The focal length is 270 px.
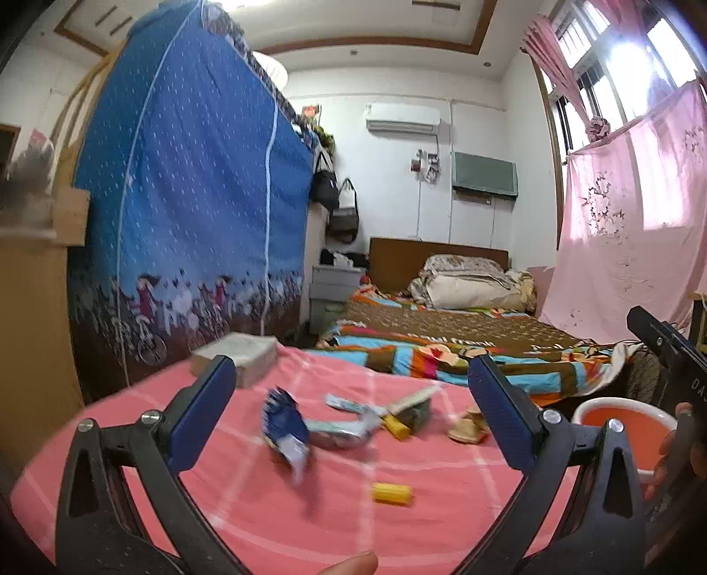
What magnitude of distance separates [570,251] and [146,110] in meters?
2.228

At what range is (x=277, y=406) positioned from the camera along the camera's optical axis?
26.1cm

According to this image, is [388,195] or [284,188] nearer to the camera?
[284,188]

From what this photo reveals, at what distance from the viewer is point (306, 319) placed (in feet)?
7.084

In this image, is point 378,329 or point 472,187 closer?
point 378,329

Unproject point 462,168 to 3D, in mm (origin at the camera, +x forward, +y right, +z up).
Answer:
(2415, 1156, 1146)

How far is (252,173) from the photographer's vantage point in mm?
1074

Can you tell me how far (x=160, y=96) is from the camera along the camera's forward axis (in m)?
0.494

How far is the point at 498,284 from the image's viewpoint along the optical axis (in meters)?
1.946

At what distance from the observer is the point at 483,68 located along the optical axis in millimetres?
2178

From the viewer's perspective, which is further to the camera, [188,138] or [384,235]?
[384,235]

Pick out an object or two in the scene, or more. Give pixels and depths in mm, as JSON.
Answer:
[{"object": "pink checked cloth", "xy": [220, 495], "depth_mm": 144}]

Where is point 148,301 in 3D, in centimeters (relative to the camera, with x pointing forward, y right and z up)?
(60.4, -55.5, -5.5)

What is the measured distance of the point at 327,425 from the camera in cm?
23.4

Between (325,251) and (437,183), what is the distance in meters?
1.328

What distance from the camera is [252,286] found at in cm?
115.8

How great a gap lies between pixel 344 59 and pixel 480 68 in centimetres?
165.0

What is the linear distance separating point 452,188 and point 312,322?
74.90 inches
